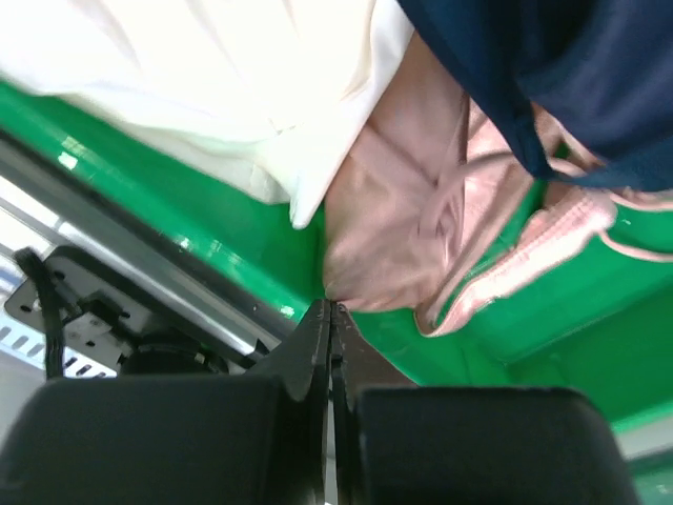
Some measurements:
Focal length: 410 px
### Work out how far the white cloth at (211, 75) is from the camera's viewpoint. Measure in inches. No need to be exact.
5 in

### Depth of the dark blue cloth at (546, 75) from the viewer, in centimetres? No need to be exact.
9 cm

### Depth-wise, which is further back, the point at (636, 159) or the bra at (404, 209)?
the bra at (404, 209)

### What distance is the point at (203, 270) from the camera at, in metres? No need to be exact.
0.25 m

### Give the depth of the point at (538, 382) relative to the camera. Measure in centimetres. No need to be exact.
25 cm

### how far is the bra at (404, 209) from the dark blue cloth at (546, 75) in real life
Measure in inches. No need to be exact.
3 in

